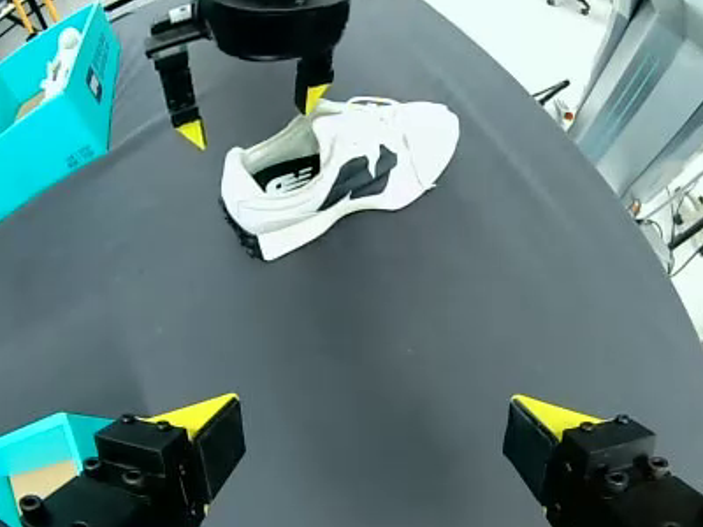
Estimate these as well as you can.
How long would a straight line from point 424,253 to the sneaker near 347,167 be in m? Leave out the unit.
0.128
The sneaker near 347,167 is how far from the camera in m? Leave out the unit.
0.343
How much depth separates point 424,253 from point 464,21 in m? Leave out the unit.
1.454
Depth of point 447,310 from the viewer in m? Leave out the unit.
0.371
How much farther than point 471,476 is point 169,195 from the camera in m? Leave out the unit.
0.127
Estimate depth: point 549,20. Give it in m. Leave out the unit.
1.993
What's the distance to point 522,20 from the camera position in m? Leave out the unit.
1.940
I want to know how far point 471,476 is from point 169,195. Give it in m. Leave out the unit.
0.470
